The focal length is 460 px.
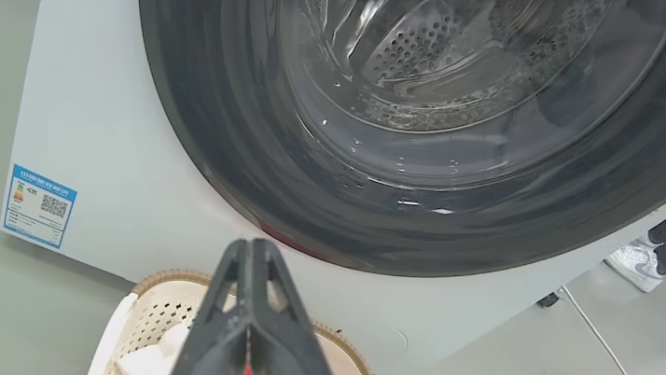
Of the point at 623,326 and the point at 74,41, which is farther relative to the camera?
the point at 623,326

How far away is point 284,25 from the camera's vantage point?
37.4cm

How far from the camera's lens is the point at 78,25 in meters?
0.351

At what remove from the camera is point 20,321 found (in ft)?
1.490

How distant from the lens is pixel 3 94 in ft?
2.185

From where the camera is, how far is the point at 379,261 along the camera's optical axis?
48.7 centimetres

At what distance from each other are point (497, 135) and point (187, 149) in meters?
0.294

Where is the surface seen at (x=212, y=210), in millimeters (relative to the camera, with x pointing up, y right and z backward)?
(-23, -125, -464)

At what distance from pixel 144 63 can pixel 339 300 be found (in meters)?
0.351

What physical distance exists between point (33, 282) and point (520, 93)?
57.2cm

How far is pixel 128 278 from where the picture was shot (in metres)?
0.534

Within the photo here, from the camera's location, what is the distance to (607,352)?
54.60 inches

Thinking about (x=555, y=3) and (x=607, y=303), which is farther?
(x=607, y=303)

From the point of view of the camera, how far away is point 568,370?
1169mm

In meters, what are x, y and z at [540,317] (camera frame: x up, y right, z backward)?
(-0.345, 0.542, -1.270)

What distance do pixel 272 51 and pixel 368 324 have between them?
1.218 feet

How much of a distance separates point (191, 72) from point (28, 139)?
20.1cm

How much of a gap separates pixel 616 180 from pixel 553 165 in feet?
0.172

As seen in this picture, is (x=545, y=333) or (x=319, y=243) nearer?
(x=319, y=243)

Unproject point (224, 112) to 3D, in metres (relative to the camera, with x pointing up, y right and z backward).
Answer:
(0.064, -0.091, -0.383)

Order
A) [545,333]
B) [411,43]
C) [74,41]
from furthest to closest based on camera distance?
[545,333] > [411,43] > [74,41]

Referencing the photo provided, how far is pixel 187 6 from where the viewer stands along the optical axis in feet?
1.092

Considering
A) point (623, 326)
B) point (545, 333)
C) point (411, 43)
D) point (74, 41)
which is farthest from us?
point (623, 326)
